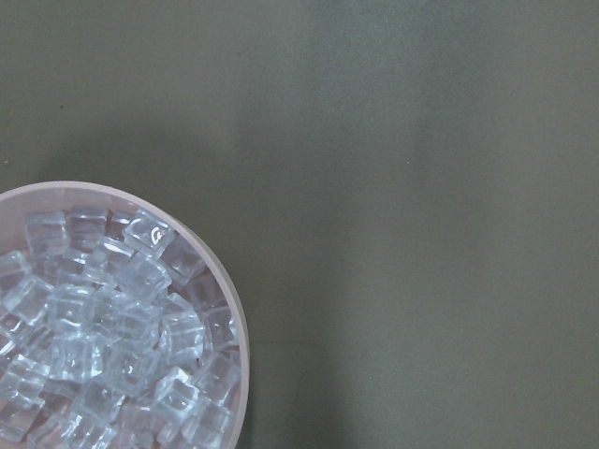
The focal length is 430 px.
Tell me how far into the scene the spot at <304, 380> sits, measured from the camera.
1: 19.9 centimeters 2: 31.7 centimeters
2
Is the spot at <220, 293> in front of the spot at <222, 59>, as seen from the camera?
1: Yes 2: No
1
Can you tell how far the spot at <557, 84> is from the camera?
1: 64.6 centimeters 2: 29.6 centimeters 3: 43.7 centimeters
2
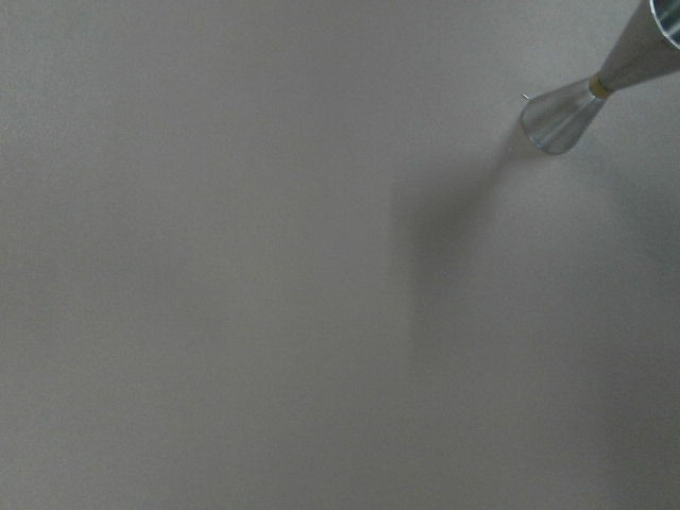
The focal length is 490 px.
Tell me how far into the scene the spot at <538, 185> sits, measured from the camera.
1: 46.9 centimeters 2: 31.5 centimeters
2
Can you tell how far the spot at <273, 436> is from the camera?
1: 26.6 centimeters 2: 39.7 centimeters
1
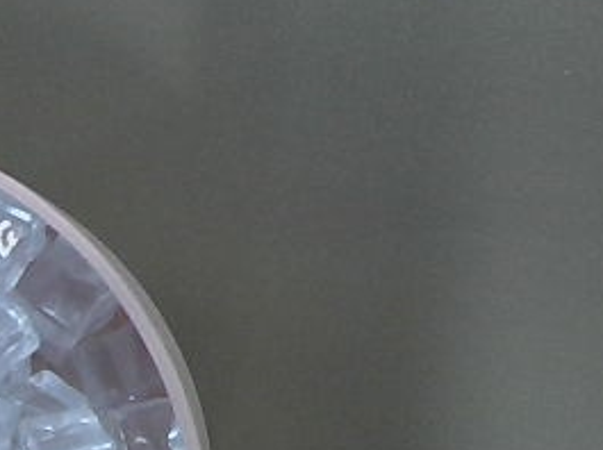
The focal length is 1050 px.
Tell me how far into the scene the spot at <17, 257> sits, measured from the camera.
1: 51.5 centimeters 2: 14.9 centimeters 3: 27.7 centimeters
3
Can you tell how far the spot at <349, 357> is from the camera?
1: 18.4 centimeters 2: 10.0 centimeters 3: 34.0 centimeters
3
